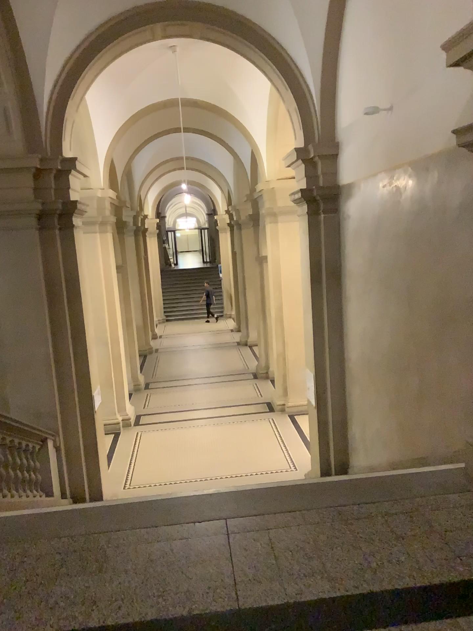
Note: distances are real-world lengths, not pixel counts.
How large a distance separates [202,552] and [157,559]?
21cm

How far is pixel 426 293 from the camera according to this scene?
162 inches

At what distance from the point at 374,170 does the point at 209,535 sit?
3.46m

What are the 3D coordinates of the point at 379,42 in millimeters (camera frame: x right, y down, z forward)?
(1176, -2251, 4352)

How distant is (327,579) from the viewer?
225 cm

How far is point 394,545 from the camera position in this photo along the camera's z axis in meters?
2.45

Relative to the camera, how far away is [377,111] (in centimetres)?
449

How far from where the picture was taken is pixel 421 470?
125 inches

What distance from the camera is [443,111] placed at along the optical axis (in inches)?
143

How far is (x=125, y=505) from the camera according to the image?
9.79 feet

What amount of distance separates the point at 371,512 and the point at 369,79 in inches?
140

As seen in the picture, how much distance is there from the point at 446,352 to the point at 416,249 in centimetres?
86

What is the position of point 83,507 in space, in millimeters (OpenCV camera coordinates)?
(-867, 1094, 2961)

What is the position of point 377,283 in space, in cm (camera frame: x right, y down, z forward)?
(132, -29, 498)

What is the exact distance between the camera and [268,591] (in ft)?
7.21

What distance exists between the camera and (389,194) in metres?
4.63

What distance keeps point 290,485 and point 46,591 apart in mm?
1387
